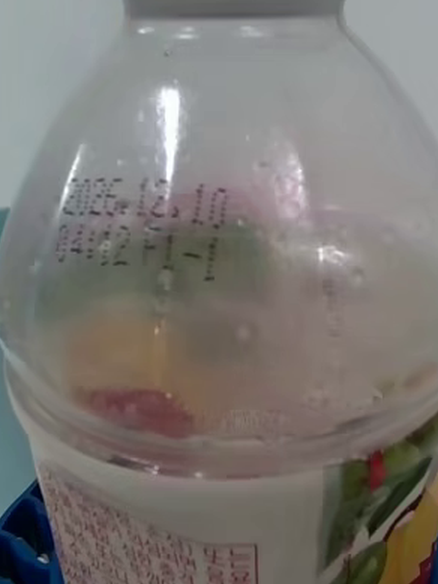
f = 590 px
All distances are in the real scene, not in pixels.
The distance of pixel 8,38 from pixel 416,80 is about 12.5 inches.
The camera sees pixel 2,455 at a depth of 15.5 inches.
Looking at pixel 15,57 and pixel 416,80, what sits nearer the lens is pixel 416,80.
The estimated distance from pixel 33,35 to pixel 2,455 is 11.9 inches.
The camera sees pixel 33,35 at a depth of 17.2 inches.
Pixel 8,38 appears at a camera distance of 17.9 inches.
